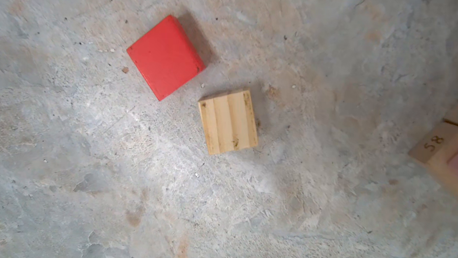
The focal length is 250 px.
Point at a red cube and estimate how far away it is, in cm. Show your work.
Position in the image: (164, 56)
Edge pixels: (141, 73), (189, 41)
Span in the image = √((189 − 141)² + (73 − 41)²) = 58 px
Physical span ≈ 3.0 cm
Distance from the camera = focal length × physical span / span in the image = 250 × 3.0 / 58 = 12.9 cm
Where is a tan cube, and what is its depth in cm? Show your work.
Position in the image: (226, 111)
Edge pixels: (223, 95), (234, 150)
Span in the image = √((234 − 223)² + (150 − 95)²) = 56 px
Physical span ≈ 3.0 cm
Distance from the camera = focal length × physical span / span in the image = 250 × 3.0 / 56 = 13.4 cm
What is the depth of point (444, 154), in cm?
13.3
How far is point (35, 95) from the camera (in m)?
0.156
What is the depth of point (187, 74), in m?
0.132
